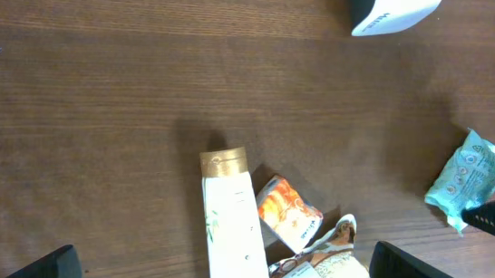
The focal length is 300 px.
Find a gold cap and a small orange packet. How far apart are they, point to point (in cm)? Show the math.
Gold cap: pixel (223, 163), depth ≈ 28.8 cm
Small orange packet: pixel (294, 219), depth ≈ 32.4 cm
Gap in the image plane ≈ 10.0 cm
Depth gap = 32.4 − 28.8 = 3.6 cm
Straight-line distance = √(gap in the image plane² + depth gap²) = √(10.0² + 3.6²) = 10.6 cm
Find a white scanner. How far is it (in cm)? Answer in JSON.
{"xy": [386, 12], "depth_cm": 31.6}
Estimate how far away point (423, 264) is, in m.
0.079
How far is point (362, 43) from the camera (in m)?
0.372
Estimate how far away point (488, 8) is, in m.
0.418
